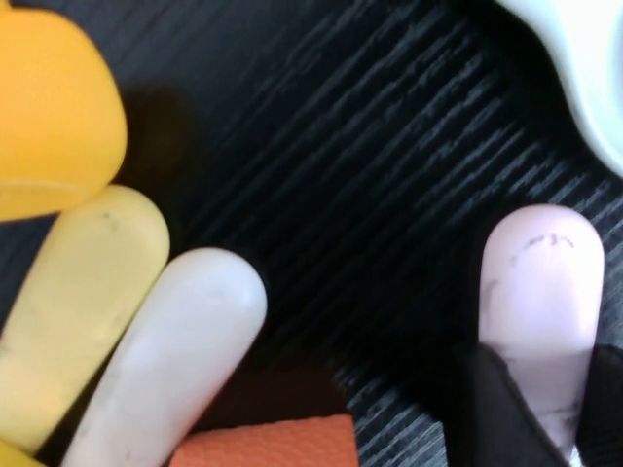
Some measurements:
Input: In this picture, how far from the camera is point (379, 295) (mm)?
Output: 119 mm or so.
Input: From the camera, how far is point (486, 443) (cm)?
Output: The depth is 7.9 cm.
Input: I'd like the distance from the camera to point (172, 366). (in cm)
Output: Estimated at 11.1 cm.
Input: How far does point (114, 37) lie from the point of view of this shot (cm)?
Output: The camera is 11.2 cm from point (114, 37).
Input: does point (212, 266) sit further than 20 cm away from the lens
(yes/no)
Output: No.
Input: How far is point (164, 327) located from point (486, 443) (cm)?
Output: It comes to 6.0 cm.
